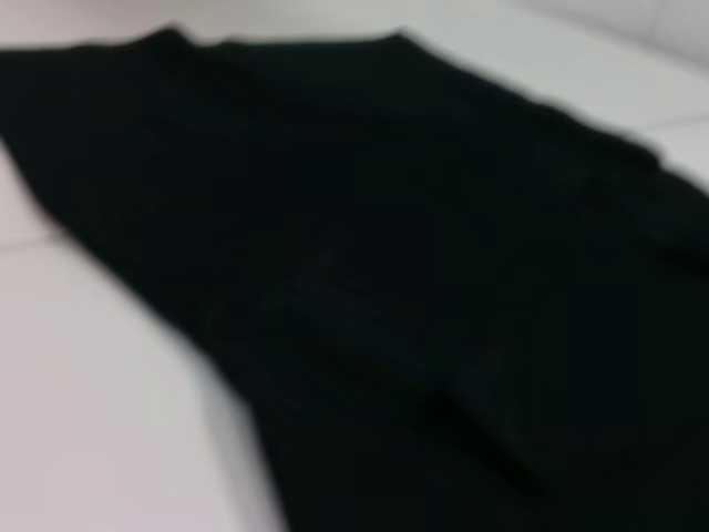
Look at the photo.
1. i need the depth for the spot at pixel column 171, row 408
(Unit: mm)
288 mm
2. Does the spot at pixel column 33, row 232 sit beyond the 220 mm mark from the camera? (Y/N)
Y
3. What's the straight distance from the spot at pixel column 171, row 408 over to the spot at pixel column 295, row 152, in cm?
27.7 cm
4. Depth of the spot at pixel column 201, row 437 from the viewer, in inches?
10.9 in
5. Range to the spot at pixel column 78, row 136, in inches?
19.1 in
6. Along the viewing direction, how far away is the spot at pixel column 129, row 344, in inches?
12.5 in
